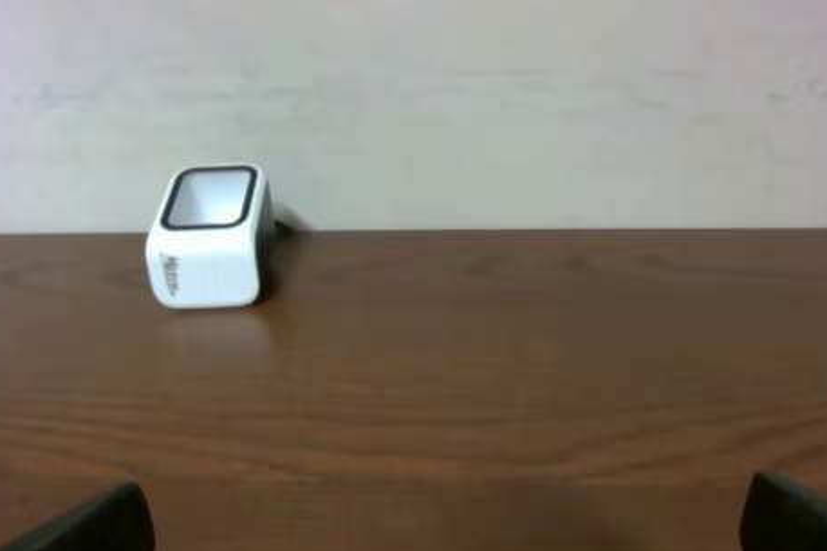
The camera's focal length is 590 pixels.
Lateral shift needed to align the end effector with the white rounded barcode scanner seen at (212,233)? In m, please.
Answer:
left 0.175 m
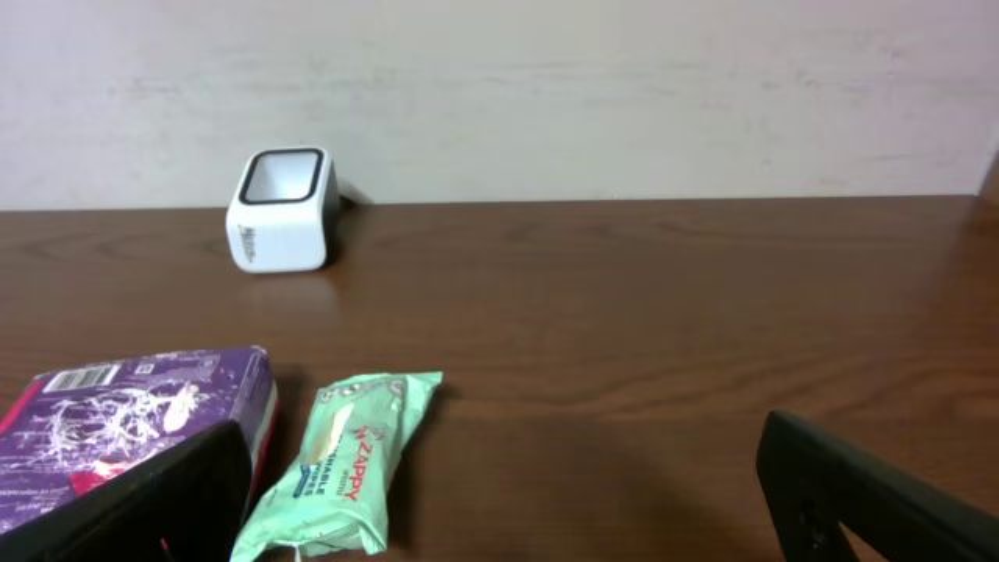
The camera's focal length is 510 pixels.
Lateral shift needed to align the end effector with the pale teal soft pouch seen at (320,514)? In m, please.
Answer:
left 0.078 m
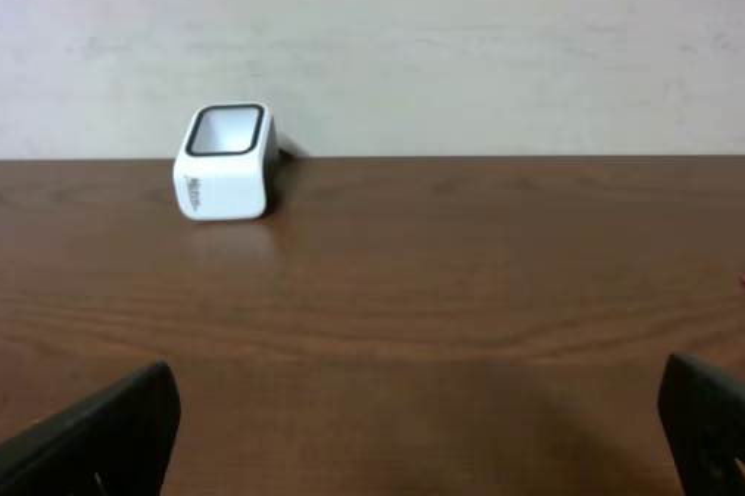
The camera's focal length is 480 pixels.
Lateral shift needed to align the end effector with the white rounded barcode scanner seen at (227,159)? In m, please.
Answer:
left 0.175 m
